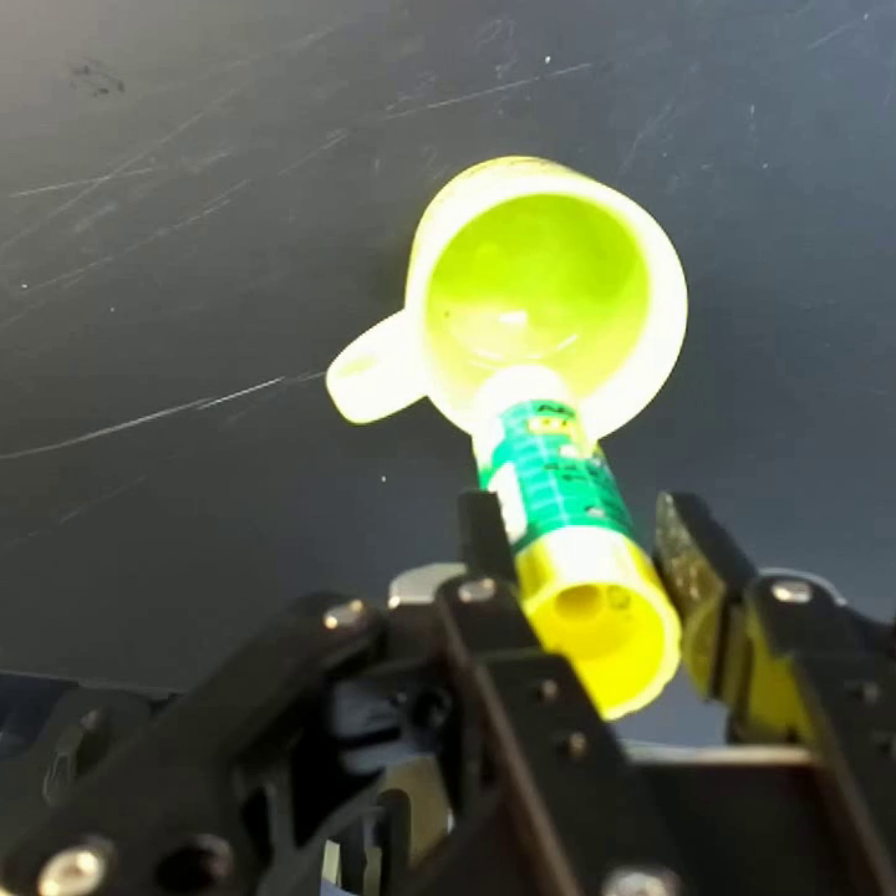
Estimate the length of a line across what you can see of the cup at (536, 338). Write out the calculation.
Physical size ≈ 8.7 cm
Endpoints: (410, 261), (646, 405)
Apparent size = √((646 - 410)² + (405 - 261)²) = 276 px
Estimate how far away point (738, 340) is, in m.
0.381
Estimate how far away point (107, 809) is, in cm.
8.6
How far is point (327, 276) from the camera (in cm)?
36.9
